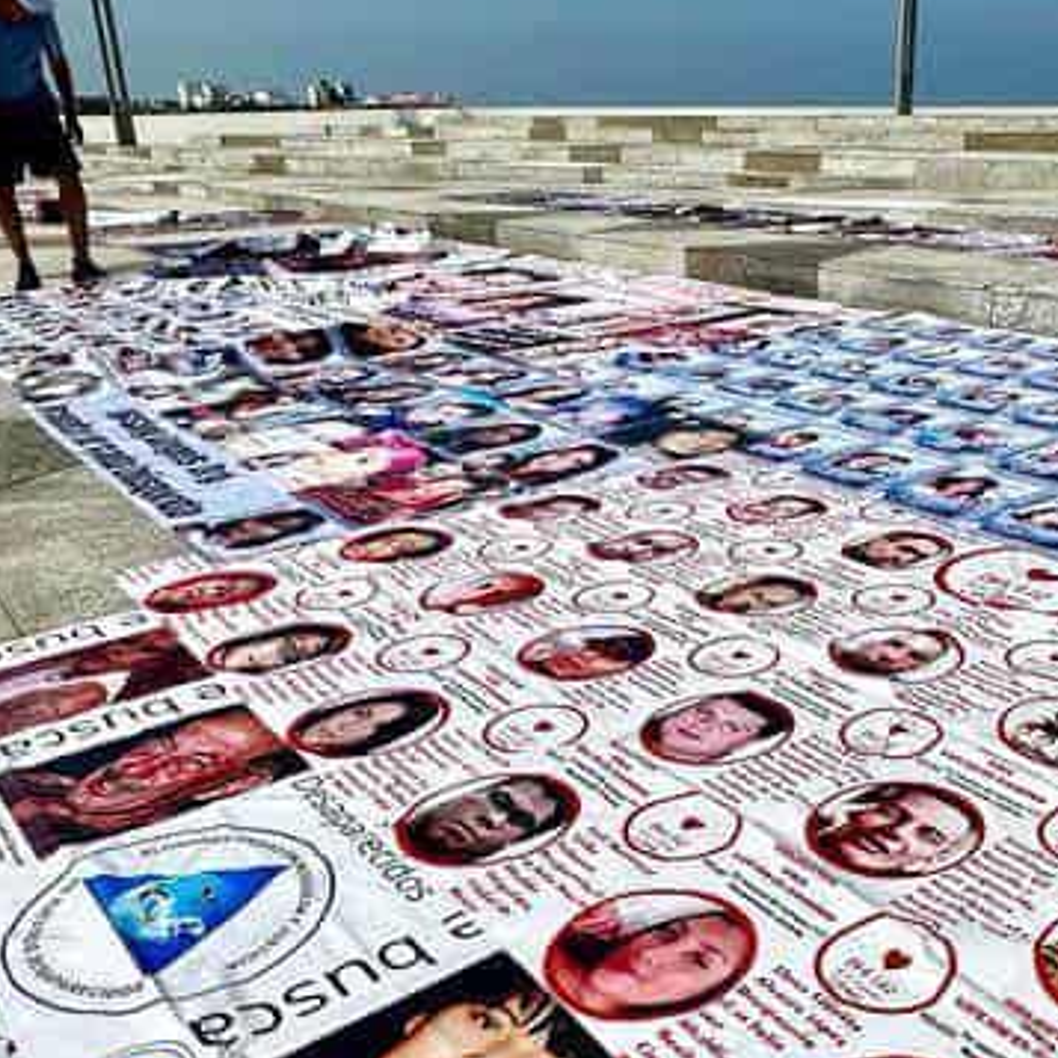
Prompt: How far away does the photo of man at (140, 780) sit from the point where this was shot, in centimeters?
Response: It's about 176 centimeters away.

